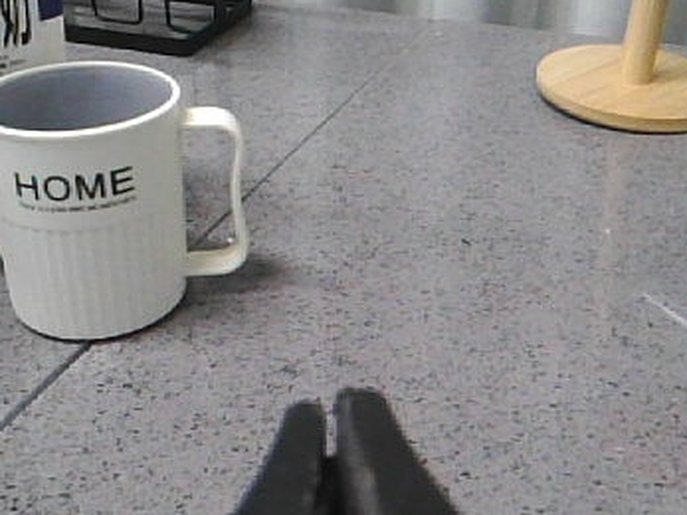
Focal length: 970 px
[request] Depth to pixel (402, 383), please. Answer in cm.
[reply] 38.9 centimetres.
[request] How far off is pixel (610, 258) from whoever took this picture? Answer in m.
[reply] 0.474 metres.
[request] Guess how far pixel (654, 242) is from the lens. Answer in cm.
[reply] 48.8 centimetres.
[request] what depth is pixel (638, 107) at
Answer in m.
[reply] 0.607 metres.
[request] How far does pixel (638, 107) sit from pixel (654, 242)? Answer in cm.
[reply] 14.9 centimetres.
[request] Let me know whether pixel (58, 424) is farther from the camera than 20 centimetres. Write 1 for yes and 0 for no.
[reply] 1
